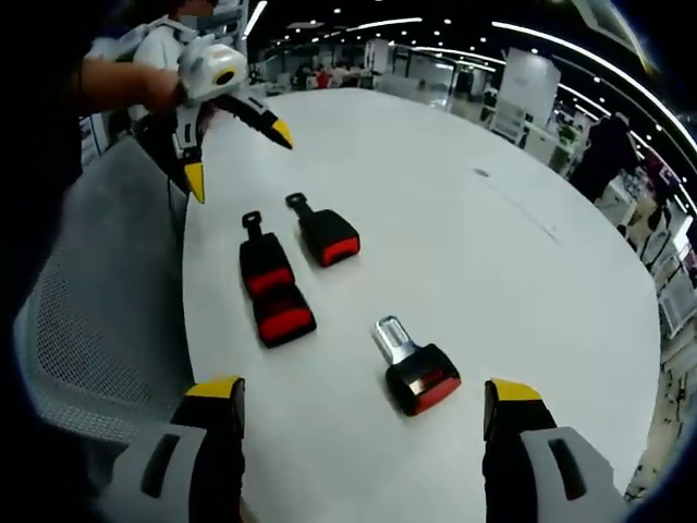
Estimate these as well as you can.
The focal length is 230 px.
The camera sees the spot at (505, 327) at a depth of 21.5 cm.
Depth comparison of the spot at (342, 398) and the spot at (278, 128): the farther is the spot at (278, 128).
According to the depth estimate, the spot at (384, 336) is 20.3 cm from the camera.
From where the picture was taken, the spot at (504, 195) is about 40.4 cm away.
